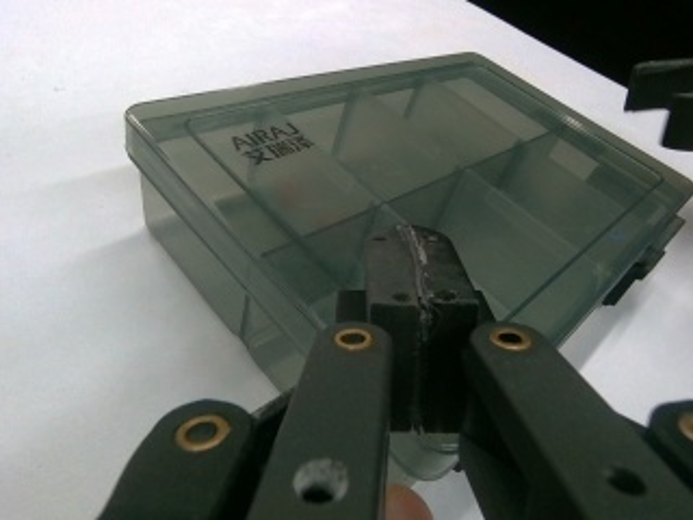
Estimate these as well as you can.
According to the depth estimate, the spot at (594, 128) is 23.2 cm from the camera.
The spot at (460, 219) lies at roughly 18.7 cm from the camera.
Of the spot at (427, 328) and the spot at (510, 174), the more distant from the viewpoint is the spot at (510, 174).
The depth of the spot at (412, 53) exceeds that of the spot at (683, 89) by 14.5 cm.
